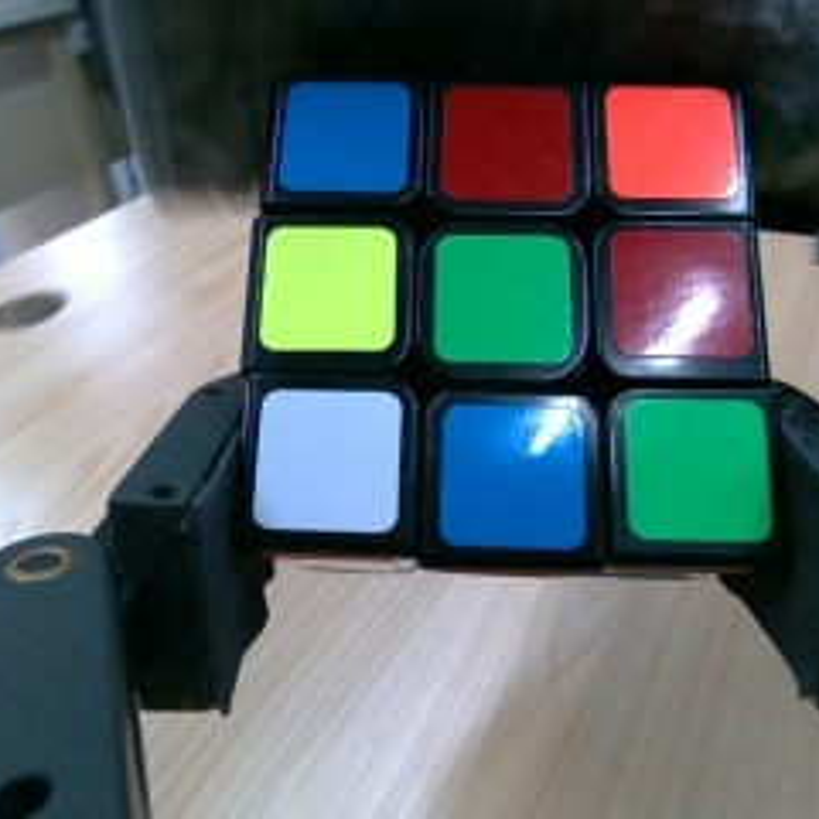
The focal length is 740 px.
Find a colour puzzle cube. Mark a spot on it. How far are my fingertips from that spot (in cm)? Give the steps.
Where the fingertips would meet: pixel (475, 458), depth ≈ 11.4 cm
Colour puzzle cube: pixel (510, 407), depth ≈ 8.7 cm
Forward = object depth - fingertip depth = 8.7 - 11.4 = -2.7 cm
Right of the fingertips ≈ 0.2 cm
Down from the fingertips ≈ -0.8 cm
Straight-line distance = √(forward² + right² + down²) = √((-2.7)² + 0.2² + (-0.8)²) = 2.8 cm
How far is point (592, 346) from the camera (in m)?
0.090
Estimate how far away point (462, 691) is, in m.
0.223
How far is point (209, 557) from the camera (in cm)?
7.7
